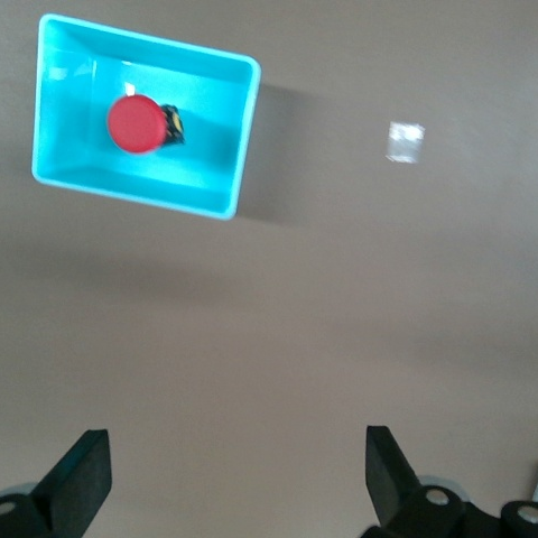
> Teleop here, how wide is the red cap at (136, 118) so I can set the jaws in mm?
Probably around 38 millimetres.
